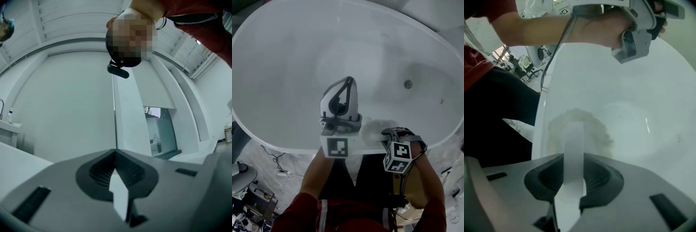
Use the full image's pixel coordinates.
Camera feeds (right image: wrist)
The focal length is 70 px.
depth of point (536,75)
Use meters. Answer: 2.340 meters
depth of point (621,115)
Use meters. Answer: 0.573 meters
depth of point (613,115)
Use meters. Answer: 0.592 meters
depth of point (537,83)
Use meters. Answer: 2.094 meters
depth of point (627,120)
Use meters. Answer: 0.543 meters
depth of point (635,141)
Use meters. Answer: 0.466 meters
